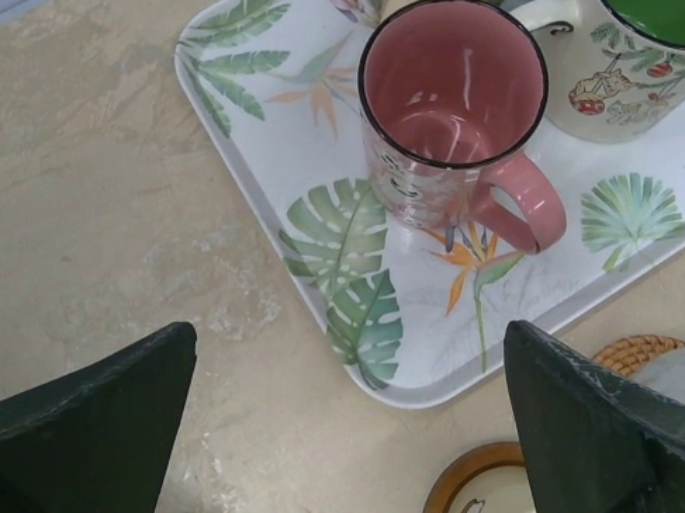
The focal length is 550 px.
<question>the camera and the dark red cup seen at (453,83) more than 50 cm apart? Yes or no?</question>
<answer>No.</answer>
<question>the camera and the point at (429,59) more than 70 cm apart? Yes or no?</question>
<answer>No.</answer>
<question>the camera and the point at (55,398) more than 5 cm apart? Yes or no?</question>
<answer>Yes.</answer>
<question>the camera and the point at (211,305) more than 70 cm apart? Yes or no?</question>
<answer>No.</answer>
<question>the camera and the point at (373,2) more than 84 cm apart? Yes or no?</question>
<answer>No.</answer>
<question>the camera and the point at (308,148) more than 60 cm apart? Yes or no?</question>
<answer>No.</answer>
